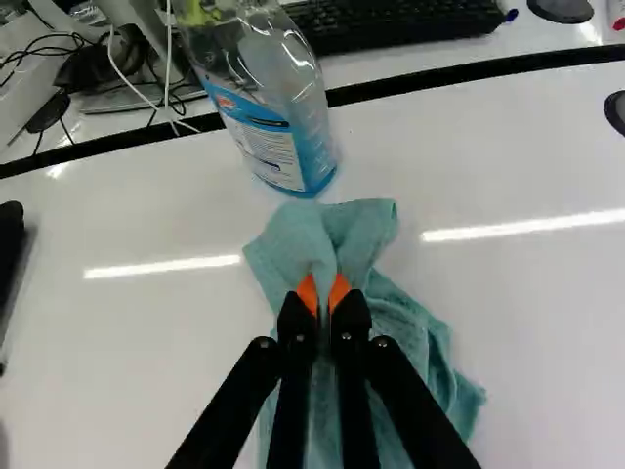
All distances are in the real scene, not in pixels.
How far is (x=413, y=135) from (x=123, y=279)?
0.36 m

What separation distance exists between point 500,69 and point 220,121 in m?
0.38

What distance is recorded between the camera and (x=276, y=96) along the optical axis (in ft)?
0.50

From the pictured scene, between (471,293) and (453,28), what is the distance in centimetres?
34.4

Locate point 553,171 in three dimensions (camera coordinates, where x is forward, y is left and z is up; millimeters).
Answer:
(231, -237, 74)

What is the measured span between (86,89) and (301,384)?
56.2 cm

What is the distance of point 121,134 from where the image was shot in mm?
338

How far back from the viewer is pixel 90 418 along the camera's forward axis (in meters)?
0.20

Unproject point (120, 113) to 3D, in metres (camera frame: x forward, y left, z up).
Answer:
(0.351, 0.307, 0.200)

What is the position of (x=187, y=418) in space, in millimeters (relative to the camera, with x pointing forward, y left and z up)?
(195, 113, -149)

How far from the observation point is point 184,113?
0.31m

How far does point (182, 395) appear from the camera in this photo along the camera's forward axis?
202mm

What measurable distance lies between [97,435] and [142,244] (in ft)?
0.60

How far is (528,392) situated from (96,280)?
423 millimetres

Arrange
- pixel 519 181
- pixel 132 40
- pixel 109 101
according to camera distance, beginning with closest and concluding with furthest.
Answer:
1. pixel 519 181
2. pixel 132 40
3. pixel 109 101

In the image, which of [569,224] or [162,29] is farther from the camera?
[162,29]

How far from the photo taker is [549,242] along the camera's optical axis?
0.680ft

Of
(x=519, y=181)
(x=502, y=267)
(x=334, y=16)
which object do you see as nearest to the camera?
(x=502, y=267)

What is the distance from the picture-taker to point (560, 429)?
159 millimetres

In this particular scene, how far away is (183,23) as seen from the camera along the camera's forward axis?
150 millimetres

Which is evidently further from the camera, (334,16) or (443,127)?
(334,16)

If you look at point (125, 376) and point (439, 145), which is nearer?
point (125, 376)

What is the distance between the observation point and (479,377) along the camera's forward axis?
0.18 meters
